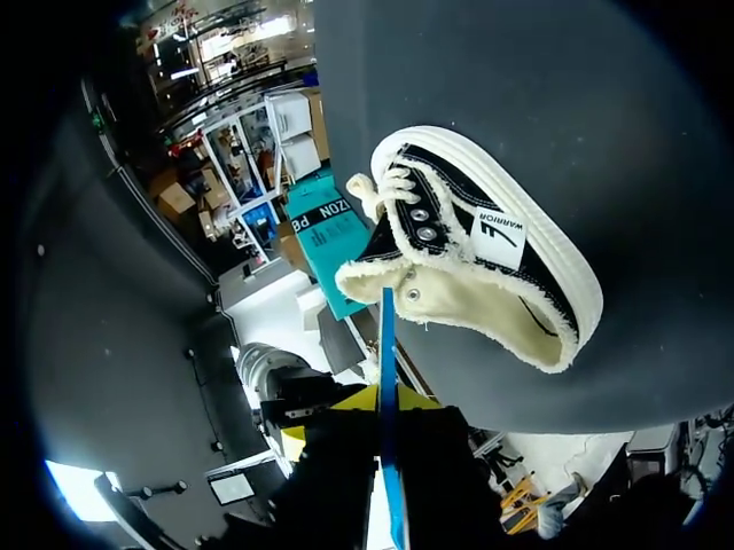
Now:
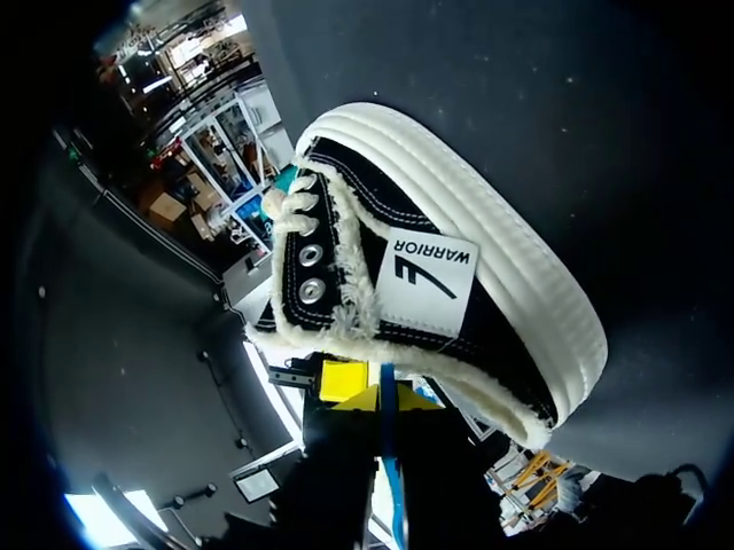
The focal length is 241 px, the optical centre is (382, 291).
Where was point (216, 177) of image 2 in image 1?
[228, 177]
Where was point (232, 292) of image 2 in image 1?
[225, 296]
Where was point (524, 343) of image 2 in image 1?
[554, 279]
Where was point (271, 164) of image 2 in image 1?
[288, 173]
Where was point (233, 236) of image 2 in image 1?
[235, 240]
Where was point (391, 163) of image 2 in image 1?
[470, 170]
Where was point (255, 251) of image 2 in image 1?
[254, 259]
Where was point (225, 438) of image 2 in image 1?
[200, 439]
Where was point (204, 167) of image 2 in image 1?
[219, 166]
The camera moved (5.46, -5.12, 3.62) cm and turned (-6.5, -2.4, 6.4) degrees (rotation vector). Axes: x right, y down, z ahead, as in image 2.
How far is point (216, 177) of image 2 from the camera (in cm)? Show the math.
Match in image 1: (228, 177)
Lens distortion: too large to triangulate
Estimated depth ≈ 196.7 cm
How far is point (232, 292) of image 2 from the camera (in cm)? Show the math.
Match in image 1: (225, 296)
Lens distortion: too large to triangulate
Estimated depth ≈ 342.3 cm
